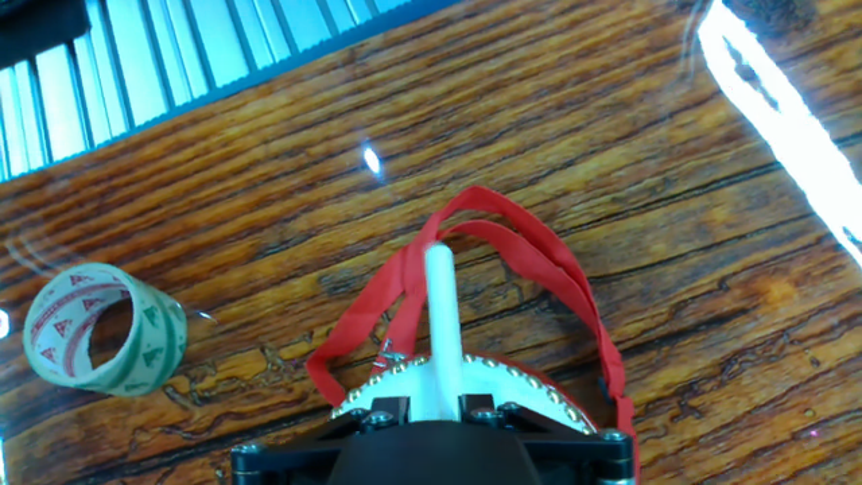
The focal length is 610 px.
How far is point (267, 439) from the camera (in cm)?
43.5
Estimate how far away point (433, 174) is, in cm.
48.3
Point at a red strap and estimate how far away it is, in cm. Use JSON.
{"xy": [534, 251], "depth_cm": 43.4}
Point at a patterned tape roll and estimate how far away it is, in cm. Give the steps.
Location: (90, 284)
Endpoints: (95, 390), (117, 268)
Apparent size = √((117 - 95)² + (390 - 268)²) = 124 px
Real size ≈ 8.2 cm
Depth = focal length × real size / apparent size = 610 × 8.2 / 124 = 40.3 cm
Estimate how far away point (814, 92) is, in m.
0.464
